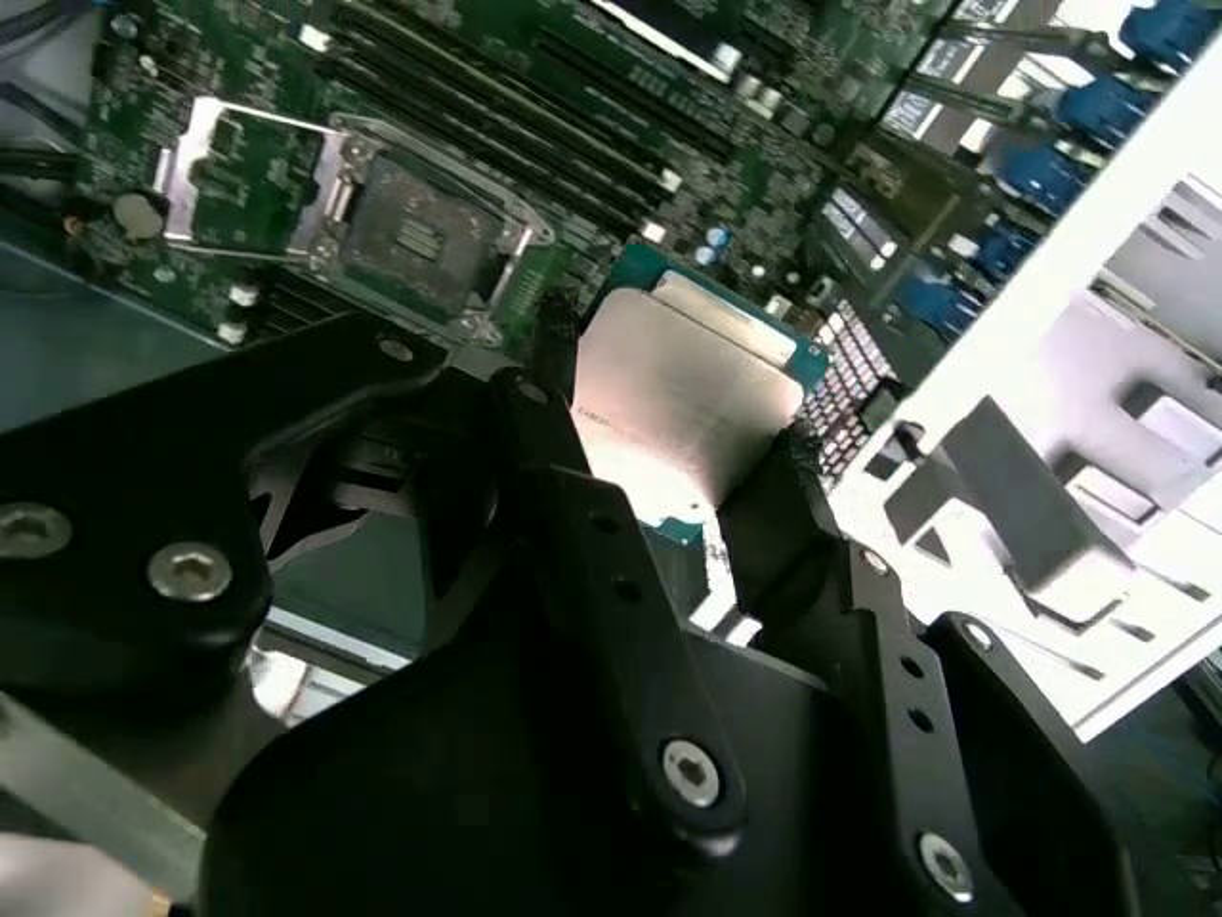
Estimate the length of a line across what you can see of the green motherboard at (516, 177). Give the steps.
Physical size ≈ 32.9 cm
Edges: (79, 177), (833, 177)
Size in pixels = 833 − 79 = 754 px
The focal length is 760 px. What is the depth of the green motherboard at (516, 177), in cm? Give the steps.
Depth = focal length × physical size / size in pixels = 760 × 32.9 / 754 = 33.2 cm
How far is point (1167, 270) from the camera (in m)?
0.341
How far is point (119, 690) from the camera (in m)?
0.058
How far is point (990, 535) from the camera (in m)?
0.427
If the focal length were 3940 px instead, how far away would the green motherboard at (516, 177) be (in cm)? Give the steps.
Depth = focal length × physical size / size in pixels = 3940 × 32.9 / 754 = 171.9 cm
